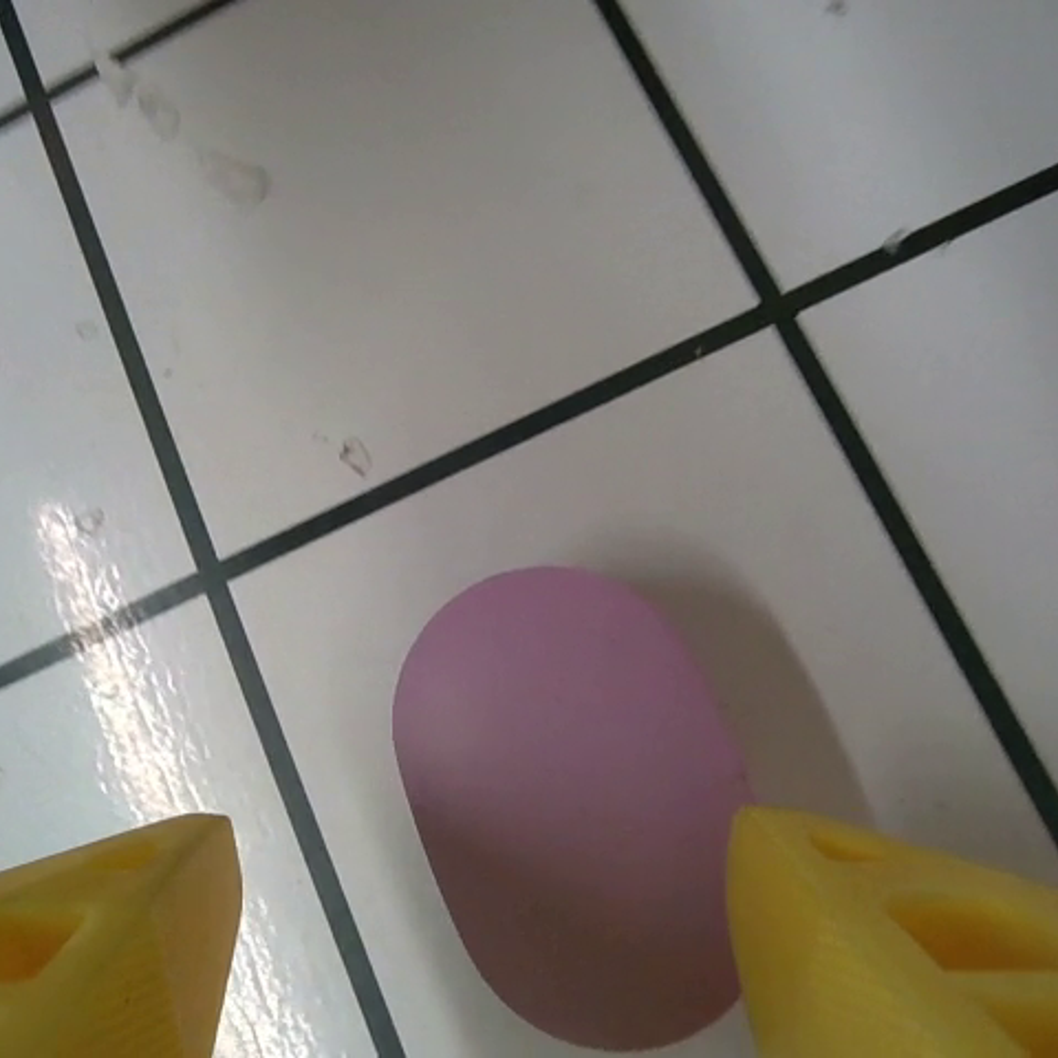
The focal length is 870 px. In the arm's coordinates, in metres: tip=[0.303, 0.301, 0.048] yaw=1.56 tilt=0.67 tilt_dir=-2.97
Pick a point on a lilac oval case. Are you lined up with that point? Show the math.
Lilac oval case: at (576, 836)
Going straight down, the gripper lands at: (497, 839)
Offset right in the image ≈ 0.010 m
Offset up in the image ≈ 0.001 m
Image right, in the arm's axes = (cos(yaw), sin(yaw)) = (cos(1.56), sin(1.56)) = (0.011, 1.000)
Image up, in the arm's axes = (-sin(yaw), cos(yaw)) = (-1.000, 0.011)
Move = offset right × image right + offset up × image up = 0.010 × (0.011, 1.000) + 0.001 × (-1.000, 0.011) = (-0.001, 0.010) m
Goal = tip + move = (0.303, 0.301) + (-0.001, 0.010) = (0.302, 0.311) m
Length of the move = √((-0.001)² + 0.010²) = 0.010 m
Lined up (within 0.02 m)? 0.010 < 0.02, so yes
